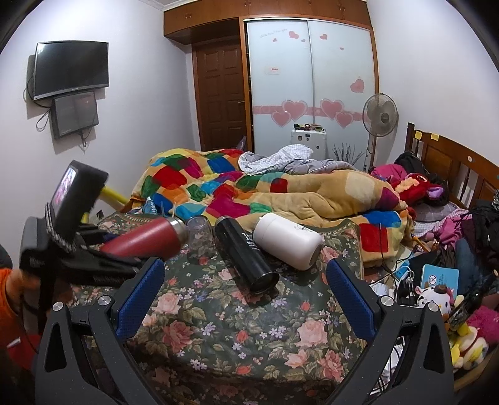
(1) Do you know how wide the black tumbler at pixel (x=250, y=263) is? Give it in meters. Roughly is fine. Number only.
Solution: 0.06
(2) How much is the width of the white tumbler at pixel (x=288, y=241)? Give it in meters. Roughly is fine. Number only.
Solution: 0.08
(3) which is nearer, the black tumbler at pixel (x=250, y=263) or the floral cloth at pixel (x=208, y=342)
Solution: floral cloth
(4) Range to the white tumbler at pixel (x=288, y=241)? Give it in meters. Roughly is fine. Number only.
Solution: 0.36
